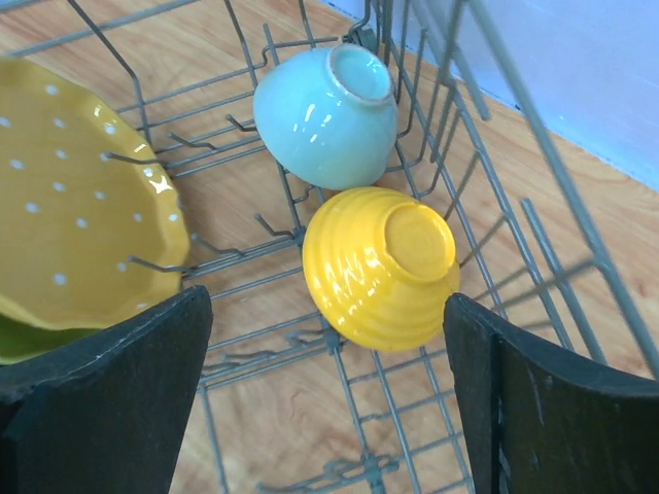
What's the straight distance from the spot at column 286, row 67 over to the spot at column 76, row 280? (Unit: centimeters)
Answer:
Somewhere around 20.3 centimeters.
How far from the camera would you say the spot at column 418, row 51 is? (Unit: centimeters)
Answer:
Somewhere near 39.6 centimeters.
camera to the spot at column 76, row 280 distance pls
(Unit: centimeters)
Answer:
Its depth is about 28.2 centimeters.
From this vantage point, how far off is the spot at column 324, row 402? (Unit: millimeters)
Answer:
373 millimeters or so.
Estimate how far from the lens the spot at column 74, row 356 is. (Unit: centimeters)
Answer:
Around 8.9 centimeters.
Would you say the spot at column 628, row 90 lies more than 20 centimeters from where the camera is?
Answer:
Yes.
